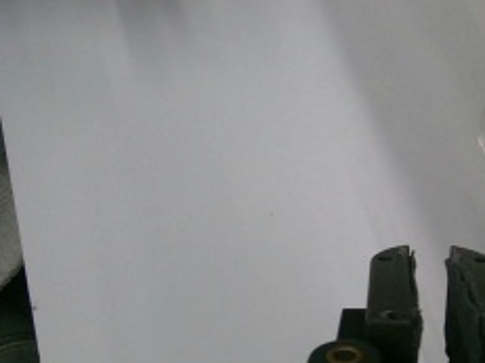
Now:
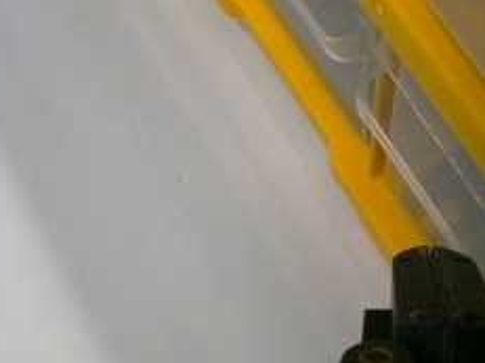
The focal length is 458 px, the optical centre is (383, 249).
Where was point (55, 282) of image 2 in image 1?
[390, 179]
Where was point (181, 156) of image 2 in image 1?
out of view
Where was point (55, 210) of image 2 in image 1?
[392, 125]
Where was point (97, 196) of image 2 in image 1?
[426, 117]
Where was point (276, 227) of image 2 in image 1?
out of view
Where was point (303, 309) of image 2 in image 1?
out of view
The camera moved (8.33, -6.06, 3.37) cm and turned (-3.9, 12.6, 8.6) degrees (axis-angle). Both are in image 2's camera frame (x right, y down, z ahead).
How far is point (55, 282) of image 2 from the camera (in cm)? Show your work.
In image 1: (390, 179)
Lens distortion: small
Corrected for the turn = (390, 179) rotated by (3.9, -12.6, -8.6) degrees = (274, 152)
Disparity in x = 274 - 55 = 219 px
Pixels from centre = 274 - 383 = -109 px
Depth = (focal length · move right - pixels from centre · move ahead) / disparity = (458 · 8.33 - (-109) · 3.37) / 219 = (3815.14 - (-367.33)) / 219 = 4182.47 / 219 = 19.1 cm
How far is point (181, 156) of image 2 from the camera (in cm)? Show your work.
In image 1: out of view, so can't triangulate
Depth ≈ 20.4 cm
